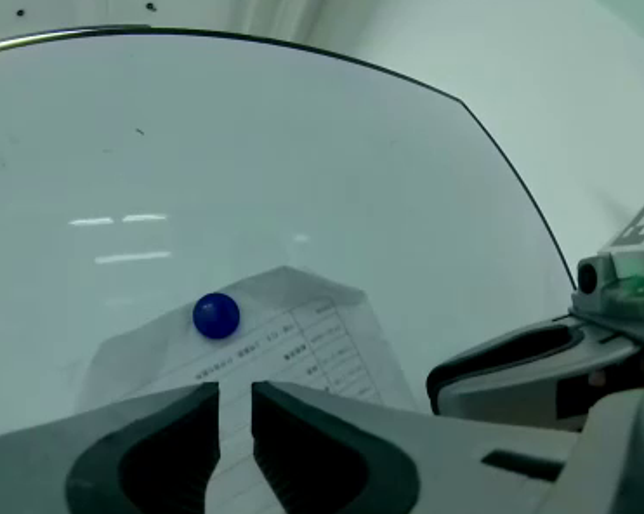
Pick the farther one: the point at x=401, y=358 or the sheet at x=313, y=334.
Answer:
The point at x=401, y=358
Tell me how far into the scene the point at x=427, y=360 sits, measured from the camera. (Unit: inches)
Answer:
8.6in
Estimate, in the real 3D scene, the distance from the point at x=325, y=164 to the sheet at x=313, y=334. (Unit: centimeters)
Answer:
17.2cm
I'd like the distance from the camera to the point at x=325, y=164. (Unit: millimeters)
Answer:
266mm
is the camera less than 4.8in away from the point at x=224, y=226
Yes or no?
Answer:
No
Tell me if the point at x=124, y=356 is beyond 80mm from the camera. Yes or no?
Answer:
Yes
